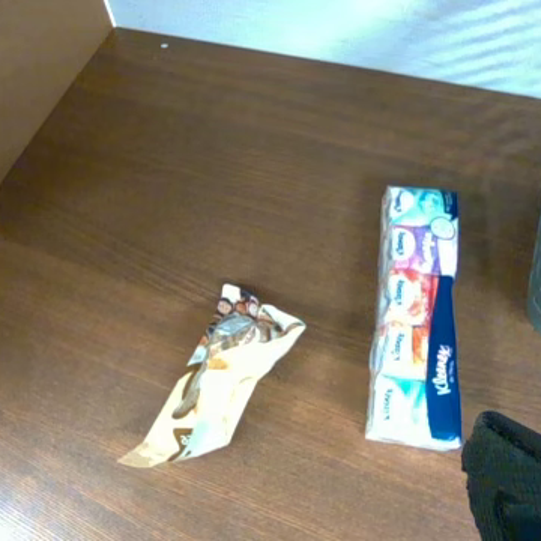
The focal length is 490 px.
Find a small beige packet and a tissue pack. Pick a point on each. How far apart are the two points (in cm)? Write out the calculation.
Small beige packet: at (214, 376), depth ≈ 47.2 cm
Tissue pack: at (417, 316), depth ≈ 46.1 cm
Offset in the image plane ≈ 20.1 cm
Depth offset = 47.2 - 46.1 = 1.1 cm
Distance = √(offset in the image plane² + depth offset²) = √(20.1² + 1.1²) = 20.1 cm
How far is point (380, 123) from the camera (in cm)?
65.0
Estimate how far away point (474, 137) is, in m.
0.620
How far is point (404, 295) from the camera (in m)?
0.473
